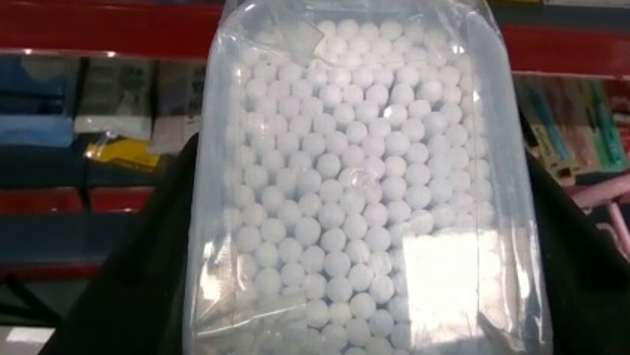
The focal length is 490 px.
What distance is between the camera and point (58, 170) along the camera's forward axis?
679 millimetres

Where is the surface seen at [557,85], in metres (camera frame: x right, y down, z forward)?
(0.426, -0.162, 0.866)

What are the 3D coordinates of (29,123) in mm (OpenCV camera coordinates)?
(-387, -73, 649)

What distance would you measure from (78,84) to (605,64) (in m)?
0.629

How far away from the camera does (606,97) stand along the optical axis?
2.939 feet

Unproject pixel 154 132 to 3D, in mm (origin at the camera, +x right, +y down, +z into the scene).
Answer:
(-229, -63, 686)

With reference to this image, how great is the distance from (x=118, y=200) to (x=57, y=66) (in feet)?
0.676

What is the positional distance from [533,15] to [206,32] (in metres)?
0.245

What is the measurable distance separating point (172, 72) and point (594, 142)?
2.333 ft

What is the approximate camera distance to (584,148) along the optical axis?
83.9 cm

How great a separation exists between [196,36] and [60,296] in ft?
3.250

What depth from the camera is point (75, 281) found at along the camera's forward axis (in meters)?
1.107

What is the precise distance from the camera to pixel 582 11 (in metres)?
0.384

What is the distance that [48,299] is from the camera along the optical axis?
1.098 metres

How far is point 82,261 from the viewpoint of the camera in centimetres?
103.4

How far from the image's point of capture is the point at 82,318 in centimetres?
7.7

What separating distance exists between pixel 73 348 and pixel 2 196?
724 mm

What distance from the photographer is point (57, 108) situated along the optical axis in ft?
2.149
